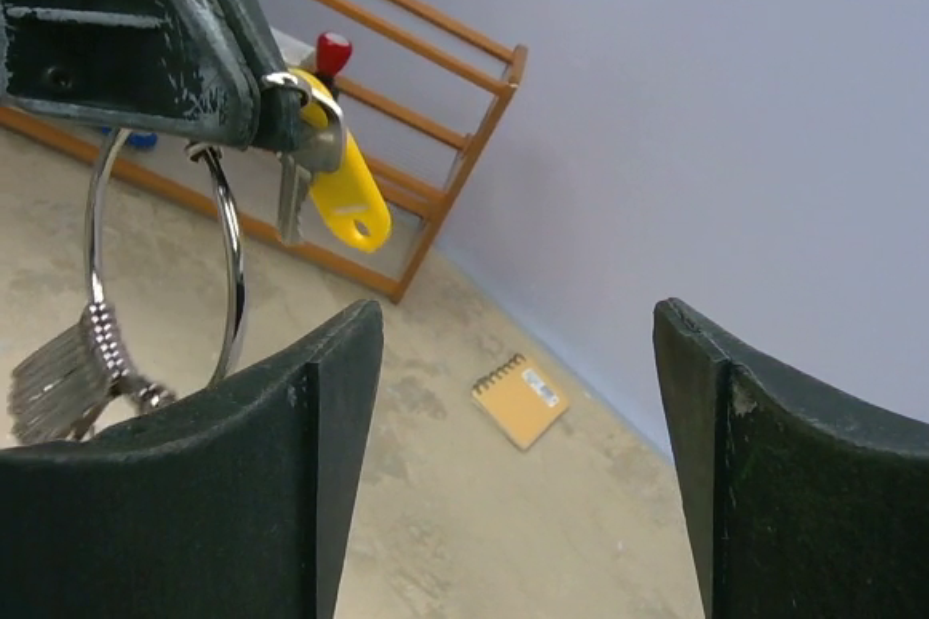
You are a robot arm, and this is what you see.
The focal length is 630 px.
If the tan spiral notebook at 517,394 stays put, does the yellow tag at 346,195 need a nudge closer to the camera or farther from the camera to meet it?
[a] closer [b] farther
[b] farther
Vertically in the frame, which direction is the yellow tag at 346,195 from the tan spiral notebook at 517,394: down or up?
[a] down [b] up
[b] up
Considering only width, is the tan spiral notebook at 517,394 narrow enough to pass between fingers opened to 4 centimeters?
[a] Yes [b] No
[b] No
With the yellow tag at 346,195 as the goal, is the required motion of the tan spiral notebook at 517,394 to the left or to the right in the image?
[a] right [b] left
[b] left
